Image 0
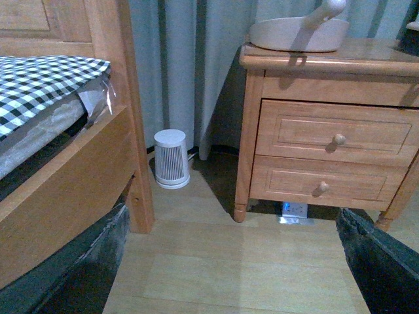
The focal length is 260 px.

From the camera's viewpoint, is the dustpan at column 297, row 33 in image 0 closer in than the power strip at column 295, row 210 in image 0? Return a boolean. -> True
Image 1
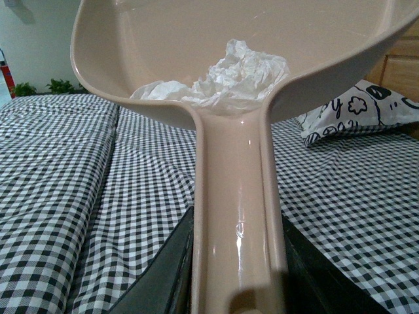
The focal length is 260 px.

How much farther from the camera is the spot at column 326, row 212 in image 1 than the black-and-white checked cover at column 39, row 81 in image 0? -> 202 mm.
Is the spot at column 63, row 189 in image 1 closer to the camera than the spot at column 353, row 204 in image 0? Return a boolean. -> True
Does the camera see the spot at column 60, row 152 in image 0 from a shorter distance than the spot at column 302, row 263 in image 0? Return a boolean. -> True
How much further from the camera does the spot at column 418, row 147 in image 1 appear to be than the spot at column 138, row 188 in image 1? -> 149 mm.
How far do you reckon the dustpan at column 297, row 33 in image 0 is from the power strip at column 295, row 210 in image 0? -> 504 mm.
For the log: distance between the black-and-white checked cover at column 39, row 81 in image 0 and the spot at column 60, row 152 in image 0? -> 96 mm.
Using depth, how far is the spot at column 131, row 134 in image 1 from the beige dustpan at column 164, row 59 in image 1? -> 929 mm.
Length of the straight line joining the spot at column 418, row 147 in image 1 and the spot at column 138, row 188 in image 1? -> 870 mm.
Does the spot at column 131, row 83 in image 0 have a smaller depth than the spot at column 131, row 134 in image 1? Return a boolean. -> True
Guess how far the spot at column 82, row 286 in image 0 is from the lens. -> 72 mm.
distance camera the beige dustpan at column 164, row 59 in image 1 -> 209 mm.
